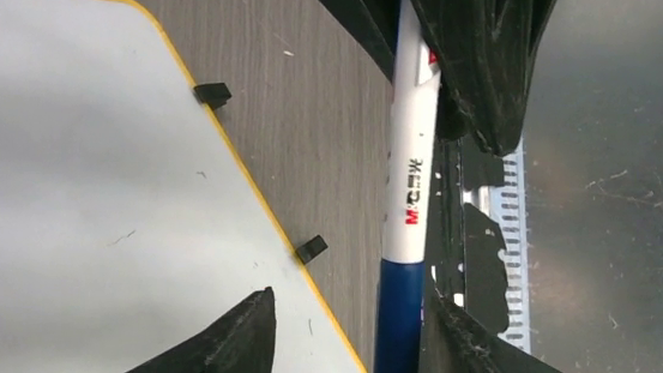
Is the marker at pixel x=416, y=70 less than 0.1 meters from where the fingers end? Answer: Yes
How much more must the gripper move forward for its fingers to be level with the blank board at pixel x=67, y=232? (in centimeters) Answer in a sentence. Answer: Moving straight along its axis, the tool tip reaches the level of the blank board at pixel x=67, y=232 after 7.9 centimeters.
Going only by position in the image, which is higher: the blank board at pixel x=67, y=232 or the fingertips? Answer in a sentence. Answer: The blank board at pixel x=67, y=232 is higher in the image.
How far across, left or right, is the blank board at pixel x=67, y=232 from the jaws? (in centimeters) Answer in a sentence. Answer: Measured left/right from the fingertips, the blank board at pixel x=67, y=232 sits 13.6 centimeters to the left.
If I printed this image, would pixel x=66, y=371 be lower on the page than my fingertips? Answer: Yes.
